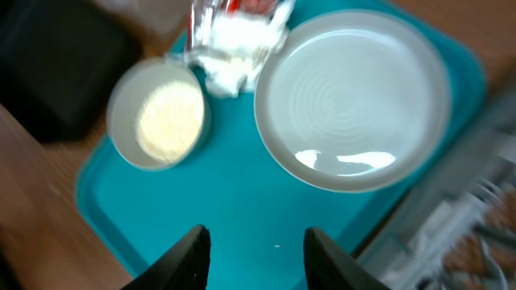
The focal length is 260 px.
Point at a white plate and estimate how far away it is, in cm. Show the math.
Pixel: (351, 101)
Edge pixels: (292, 174), (415, 30)
Apparent size = sqrt((415 - 292)**2 + (174 - 30)**2) = 189 px
Actual size ~ 18.8 cm
Depth = focal length * actual size / apparent size = 260 * 18.8 / 189 = 25.9 cm
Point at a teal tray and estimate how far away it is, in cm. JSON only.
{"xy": [228, 190], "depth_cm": 30.2}
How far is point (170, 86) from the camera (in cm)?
32.3
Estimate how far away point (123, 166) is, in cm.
34.1
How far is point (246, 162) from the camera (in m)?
0.30
